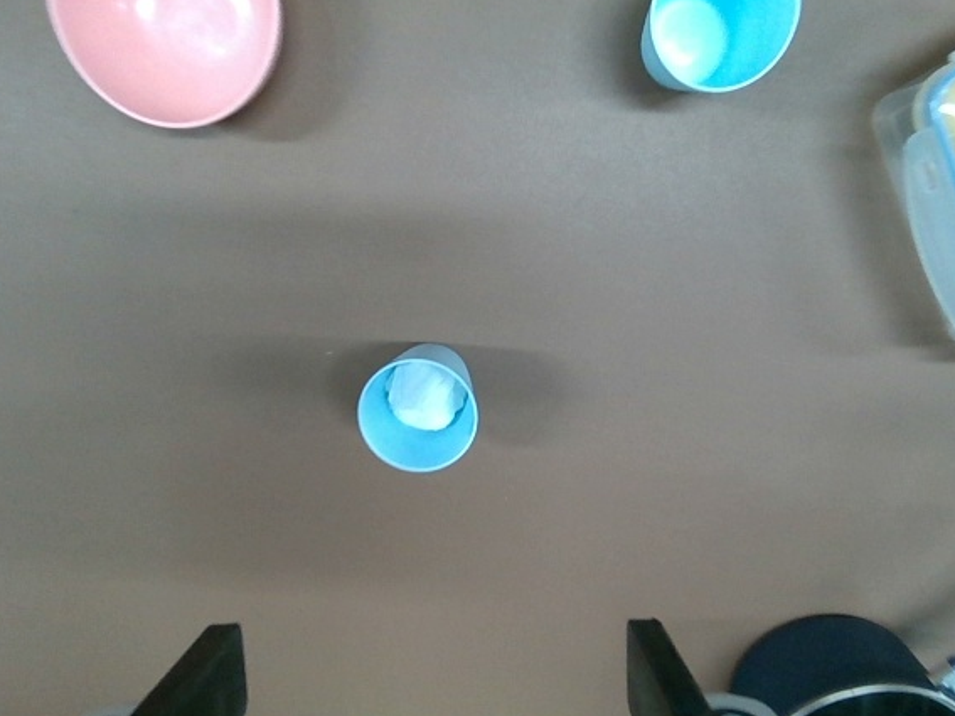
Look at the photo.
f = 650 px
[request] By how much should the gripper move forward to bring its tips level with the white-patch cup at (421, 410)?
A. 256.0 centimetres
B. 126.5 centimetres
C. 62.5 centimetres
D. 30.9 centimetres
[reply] D
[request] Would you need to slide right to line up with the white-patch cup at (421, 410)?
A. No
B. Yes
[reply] A
